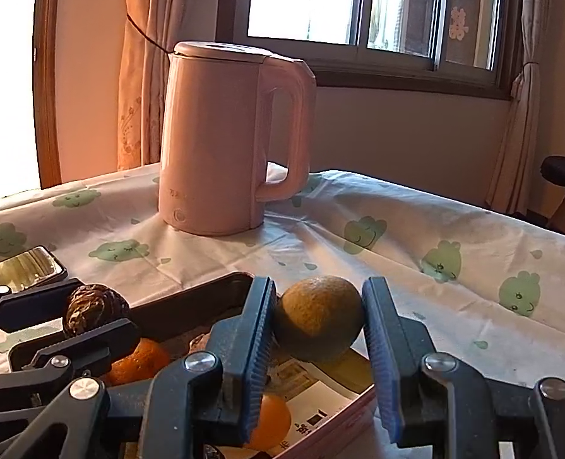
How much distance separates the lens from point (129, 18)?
85.3 centimetres

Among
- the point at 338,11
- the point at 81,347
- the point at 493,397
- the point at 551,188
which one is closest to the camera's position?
the point at 493,397

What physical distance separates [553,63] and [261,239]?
2465mm

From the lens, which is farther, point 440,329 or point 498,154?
point 498,154

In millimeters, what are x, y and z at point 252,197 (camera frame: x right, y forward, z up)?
(-36, 460, 38)

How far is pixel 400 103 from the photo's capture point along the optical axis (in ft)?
5.002

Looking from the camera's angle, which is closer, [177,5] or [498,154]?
[177,5]

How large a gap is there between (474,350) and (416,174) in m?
1.581

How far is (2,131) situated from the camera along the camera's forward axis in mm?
878

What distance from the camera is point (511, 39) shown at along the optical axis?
5.855 ft

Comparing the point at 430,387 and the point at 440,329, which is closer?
the point at 430,387

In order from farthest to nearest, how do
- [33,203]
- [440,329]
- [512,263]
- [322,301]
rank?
[33,203] → [512,263] → [440,329] → [322,301]

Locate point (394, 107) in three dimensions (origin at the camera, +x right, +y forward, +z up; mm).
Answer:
(468, 1516, 507)

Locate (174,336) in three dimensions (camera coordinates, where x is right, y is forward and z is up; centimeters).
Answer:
(-8.7, 29.5, -8.7)

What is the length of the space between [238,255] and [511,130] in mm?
2164

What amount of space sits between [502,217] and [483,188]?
200.4cm

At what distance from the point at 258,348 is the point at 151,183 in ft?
1.569

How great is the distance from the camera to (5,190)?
0.952 m

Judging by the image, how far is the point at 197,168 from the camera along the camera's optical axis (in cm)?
42.6

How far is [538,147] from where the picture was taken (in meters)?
2.111

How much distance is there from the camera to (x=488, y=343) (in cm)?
29.7

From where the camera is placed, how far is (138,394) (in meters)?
0.076

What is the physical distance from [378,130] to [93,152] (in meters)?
1.091
